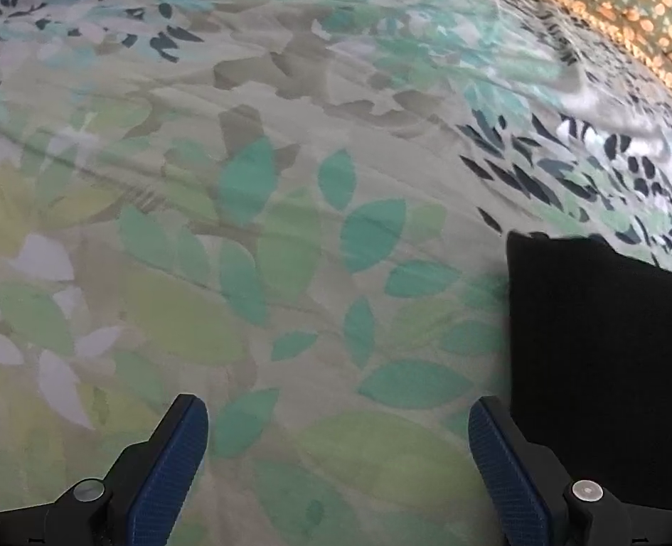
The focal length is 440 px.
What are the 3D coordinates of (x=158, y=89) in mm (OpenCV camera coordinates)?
(-121, -126, 265)

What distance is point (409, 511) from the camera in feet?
0.544

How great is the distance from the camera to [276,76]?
1.018 ft

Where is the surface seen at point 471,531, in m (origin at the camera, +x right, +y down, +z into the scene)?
(0.062, 0.116, 0.167)

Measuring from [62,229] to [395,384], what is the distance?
18.2cm

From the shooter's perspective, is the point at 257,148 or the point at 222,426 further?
the point at 257,148

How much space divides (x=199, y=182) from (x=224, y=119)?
0.197ft

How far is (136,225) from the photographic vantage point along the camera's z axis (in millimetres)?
206

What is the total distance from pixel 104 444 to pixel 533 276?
0.244m

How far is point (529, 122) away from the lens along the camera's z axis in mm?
408

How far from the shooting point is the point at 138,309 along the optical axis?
0.598 ft

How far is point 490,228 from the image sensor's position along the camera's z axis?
0.287 m

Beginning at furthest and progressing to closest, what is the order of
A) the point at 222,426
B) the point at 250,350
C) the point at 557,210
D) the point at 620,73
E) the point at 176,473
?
the point at 620,73 > the point at 557,210 > the point at 250,350 > the point at 222,426 > the point at 176,473

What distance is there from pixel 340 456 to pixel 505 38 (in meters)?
0.590

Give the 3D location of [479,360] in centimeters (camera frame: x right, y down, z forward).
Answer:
(7.7, 4.6, 22.2)

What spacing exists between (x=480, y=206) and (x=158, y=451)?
0.272 m

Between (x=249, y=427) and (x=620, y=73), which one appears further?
(x=620, y=73)

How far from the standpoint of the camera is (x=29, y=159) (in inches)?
8.04

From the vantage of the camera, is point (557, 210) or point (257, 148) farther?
point (557, 210)

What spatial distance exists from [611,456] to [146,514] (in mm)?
215

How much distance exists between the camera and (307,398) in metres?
0.184

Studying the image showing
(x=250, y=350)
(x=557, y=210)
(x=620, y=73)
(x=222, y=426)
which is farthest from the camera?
(x=620, y=73)

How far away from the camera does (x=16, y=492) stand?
119mm
